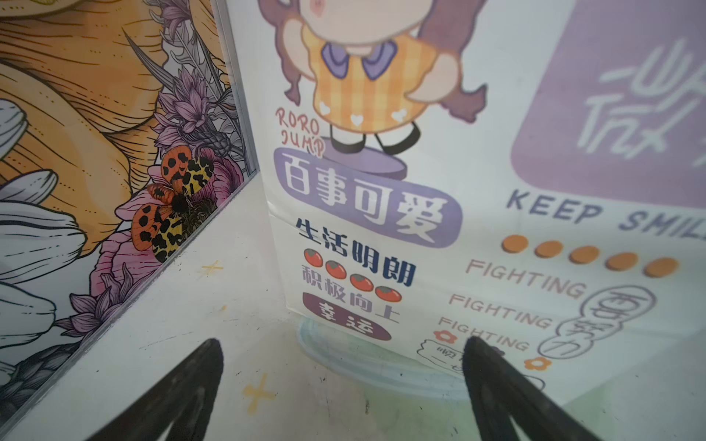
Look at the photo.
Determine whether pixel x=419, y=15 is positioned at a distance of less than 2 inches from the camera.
No.

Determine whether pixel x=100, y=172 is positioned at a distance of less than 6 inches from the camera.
No.

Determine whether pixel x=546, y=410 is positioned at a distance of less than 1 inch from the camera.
No.

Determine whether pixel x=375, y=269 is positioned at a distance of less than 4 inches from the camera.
No.

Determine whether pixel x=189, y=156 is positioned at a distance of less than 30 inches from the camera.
Yes.

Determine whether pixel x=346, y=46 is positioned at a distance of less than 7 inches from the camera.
Yes.

